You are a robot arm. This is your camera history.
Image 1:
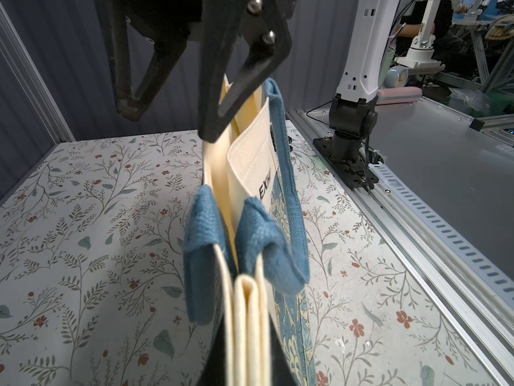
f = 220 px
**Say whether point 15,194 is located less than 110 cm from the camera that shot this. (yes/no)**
yes

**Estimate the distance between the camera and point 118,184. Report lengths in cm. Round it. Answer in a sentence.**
Measured from the camera, point 118,184 is 47 cm away.

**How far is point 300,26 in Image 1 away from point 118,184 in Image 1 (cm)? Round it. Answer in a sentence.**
A straight line from point 300,26 in Image 1 to point 118,184 in Image 1 would be 64 cm long.

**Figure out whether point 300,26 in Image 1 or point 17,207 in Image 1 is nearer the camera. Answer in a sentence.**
For point 17,207 in Image 1 versus point 300,26 in Image 1, closer to the camera is point 17,207 in Image 1.

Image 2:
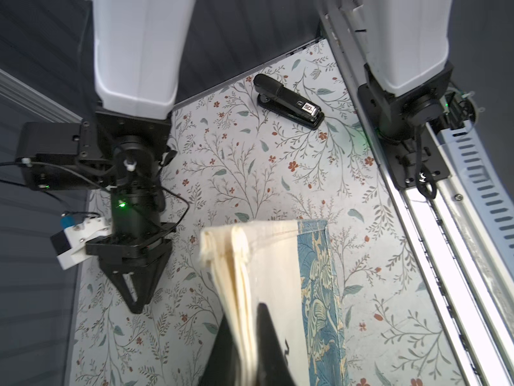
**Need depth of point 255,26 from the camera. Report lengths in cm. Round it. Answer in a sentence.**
Measured from the camera, point 255,26 is 49 cm away.

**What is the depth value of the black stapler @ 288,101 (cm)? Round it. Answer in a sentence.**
In this image, the depth of the black stapler @ 288,101 is roughly 42 cm.

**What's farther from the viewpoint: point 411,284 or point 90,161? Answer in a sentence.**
Between point 411,284 and point 90,161, the one lying at greater depth is point 411,284.

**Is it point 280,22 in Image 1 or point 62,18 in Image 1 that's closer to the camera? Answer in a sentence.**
Of point 280,22 in Image 1 and point 62,18 in Image 1, the camera is closer to point 280,22 in Image 1.

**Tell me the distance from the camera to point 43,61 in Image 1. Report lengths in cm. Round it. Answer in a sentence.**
Measured from the camera, point 43,61 in Image 1 is 54 cm away.

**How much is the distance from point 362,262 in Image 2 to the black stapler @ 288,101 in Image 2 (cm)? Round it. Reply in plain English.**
Straight-line distance, point 362,262 in Image 2 to the black stapler @ 288,101 in Image 2: 29 cm.

